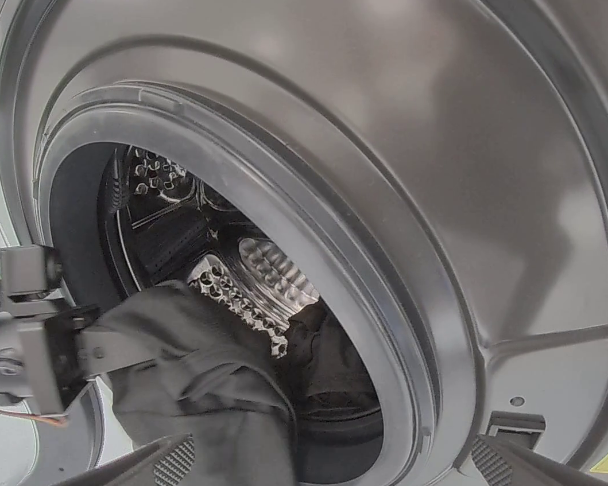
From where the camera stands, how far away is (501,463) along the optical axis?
6.3cm

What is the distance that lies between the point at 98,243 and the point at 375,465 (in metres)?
0.29

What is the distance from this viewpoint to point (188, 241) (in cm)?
47.4

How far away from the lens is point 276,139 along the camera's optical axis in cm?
8.2

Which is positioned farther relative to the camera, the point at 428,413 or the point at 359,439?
the point at 359,439

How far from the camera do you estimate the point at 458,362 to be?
8.5 cm

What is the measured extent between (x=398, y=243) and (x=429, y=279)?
1.4 cm

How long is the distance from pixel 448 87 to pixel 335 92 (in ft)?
0.09

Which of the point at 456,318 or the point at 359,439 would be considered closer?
the point at 456,318

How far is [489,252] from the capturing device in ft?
0.22

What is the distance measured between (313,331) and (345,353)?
0.180 ft

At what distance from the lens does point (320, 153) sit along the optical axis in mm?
78

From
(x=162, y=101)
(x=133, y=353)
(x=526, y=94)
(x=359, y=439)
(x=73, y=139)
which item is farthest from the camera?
(x=359, y=439)

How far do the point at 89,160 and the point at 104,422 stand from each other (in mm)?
327

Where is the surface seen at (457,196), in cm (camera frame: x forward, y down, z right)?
(6.5, -1.2, 3.6)

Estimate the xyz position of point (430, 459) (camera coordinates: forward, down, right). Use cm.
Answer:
(11.0, 10.1, 5.9)

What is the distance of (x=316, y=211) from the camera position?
8.5 centimetres

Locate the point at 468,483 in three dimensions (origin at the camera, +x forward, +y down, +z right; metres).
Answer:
(0.107, 0.120, 0.083)

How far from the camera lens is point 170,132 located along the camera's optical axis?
0.10 m

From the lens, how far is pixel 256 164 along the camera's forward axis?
88 mm

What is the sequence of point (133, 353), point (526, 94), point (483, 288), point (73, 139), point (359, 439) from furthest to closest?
point (359, 439) → point (133, 353) → point (73, 139) → point (483, 288) → point (526, 94)

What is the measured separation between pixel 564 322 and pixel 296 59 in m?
0.10

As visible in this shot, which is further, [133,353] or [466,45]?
[133,353]
